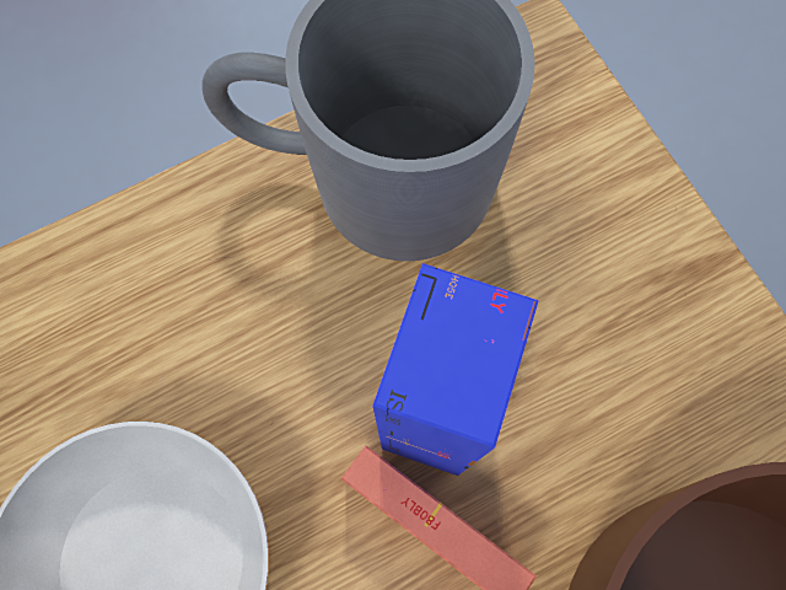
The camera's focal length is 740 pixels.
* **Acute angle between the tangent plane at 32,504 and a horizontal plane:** 70 degrees
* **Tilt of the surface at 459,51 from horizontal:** 89 degrees
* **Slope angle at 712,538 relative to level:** 0 degrees
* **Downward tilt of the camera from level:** 73 degrees
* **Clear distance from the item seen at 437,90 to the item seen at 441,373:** 1.7 in
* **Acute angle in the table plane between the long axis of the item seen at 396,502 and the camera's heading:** 52 degrees
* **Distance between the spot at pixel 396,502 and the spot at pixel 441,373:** 3.8 in
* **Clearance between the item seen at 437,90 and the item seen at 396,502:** 3.3 in
